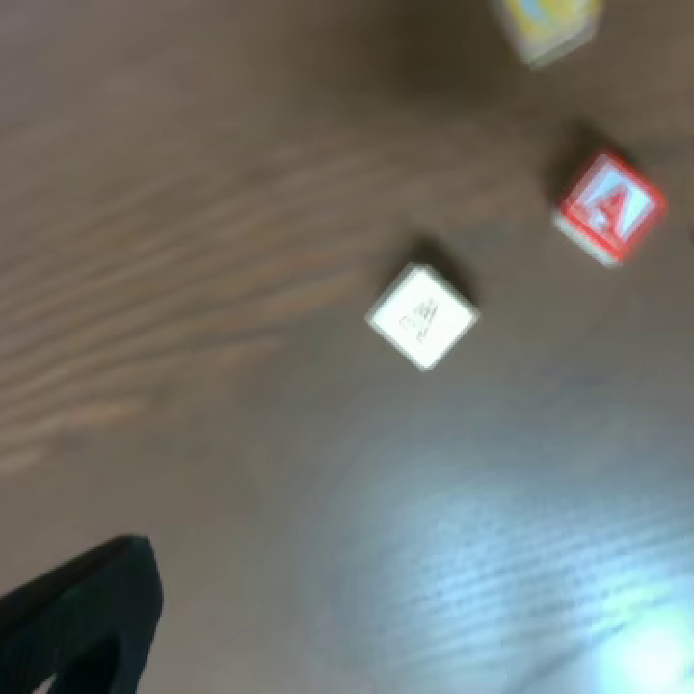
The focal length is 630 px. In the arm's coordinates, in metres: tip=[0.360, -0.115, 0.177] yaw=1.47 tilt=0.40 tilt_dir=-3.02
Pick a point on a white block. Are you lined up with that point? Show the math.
White block: at (423, 315)
Going straight down, the gripper lands at: (479, 398)
Error right in the image ≈ -0.022 m
Error up in the image ≈ 0.037 m
Image right, in the arm's axes = (cos(yaw), sin(yaw)) = (cos(1.47), sin(1.47)) = (0.101, 0.995)
Image up, in the arm's axes = (-sin(yaw), cos(yaw)) = (-0.995, 0.101)
Move = error right × image right + error up × image up = -0.022 × (0.101, 0.995) + 0.037 × (-0.995, 0.101) = (-0.039, -0.018) m
Target = tip + move = (0.360, -0.115) + (-0.039, -0.018) = (0.321, -0.133) m
Length of the move = √((-0.039)² + (-0.018)²) = 0.043 m
Lined up (within 0.02 m)? 0.043 ≥ 0.02, so no
